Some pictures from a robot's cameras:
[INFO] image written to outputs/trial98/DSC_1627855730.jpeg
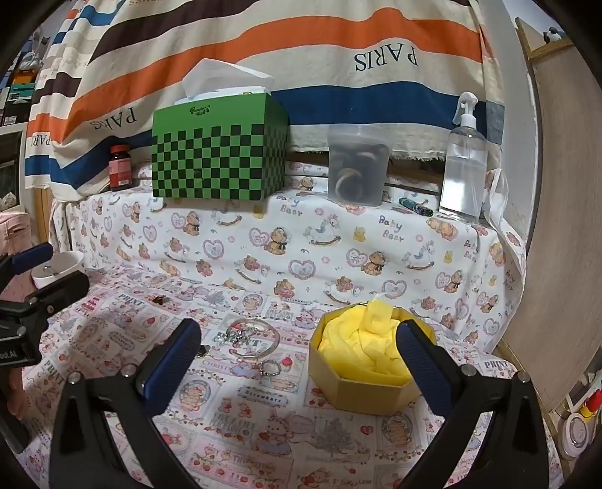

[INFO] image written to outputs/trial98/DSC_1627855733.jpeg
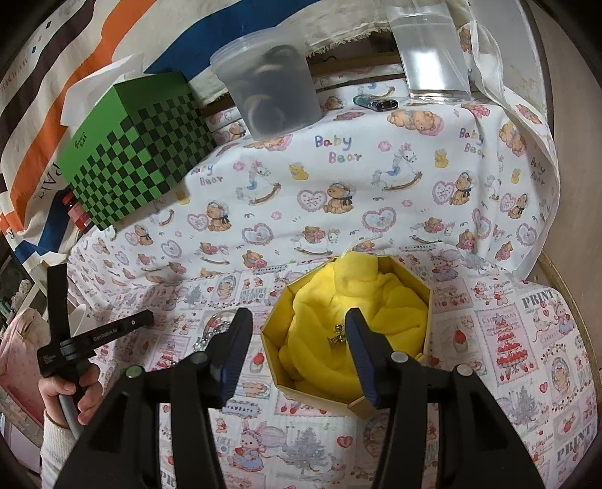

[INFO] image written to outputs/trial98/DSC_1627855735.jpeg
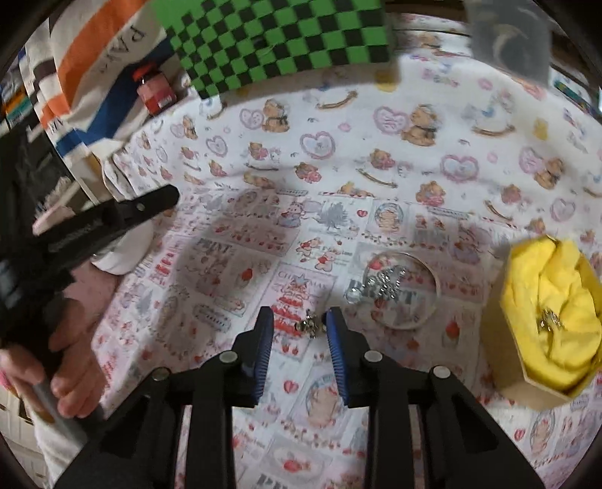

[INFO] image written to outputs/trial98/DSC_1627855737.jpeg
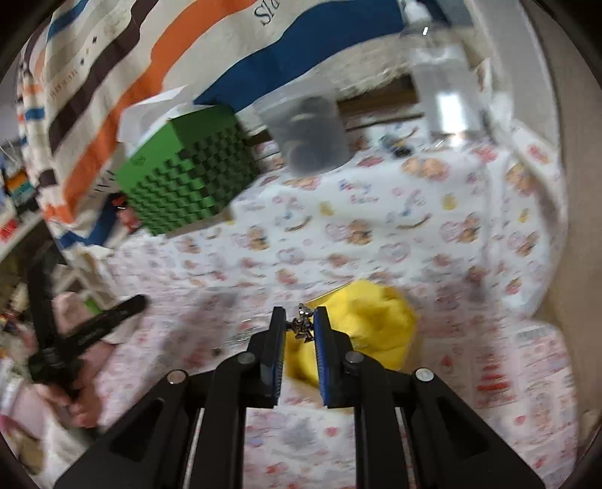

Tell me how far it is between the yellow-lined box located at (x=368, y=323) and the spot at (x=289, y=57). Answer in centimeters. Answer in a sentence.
The distance separating the yellow-lined box located at (x=368, y=323) and the spot at (x=289, y=57) is roughly 33.0 cm.
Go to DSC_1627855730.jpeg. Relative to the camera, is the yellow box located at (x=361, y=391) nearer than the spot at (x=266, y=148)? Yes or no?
yes
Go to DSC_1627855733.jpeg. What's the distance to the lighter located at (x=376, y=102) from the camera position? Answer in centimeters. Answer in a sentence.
In camera coordinates, the lighter located at (x=376, y=102) has a depth of 16.5 cm.
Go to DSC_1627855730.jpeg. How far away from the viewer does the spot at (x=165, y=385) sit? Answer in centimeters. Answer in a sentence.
The z-distance from the camera to the spot at (x=165, y=385) is 6.2 cm.
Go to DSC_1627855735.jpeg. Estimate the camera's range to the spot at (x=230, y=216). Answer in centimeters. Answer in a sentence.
Looking through the camera, the spot at (x=230, y=216) is about 26.8 cm away.
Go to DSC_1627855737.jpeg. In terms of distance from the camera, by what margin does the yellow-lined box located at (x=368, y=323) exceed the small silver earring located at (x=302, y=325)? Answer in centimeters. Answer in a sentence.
Seen from the camera, the yellow-lined box located at (x=368, y=323) lies further off than the small silver earring located at (x=302, y=325) by about 9.7 cm.
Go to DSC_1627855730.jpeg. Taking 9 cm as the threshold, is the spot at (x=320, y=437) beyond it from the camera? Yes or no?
yes
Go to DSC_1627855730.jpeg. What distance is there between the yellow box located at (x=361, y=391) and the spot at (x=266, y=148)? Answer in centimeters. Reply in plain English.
Straight-line distance, the yellow box located at (x=361, y=391) to the spot at (x=266, y=148): 26.9 cm.
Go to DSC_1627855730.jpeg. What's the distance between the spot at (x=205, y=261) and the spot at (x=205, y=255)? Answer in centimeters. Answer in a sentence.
The spot at (x=205, y=261) and the spot at (x=205, y=255) are 1.1 cm apart.
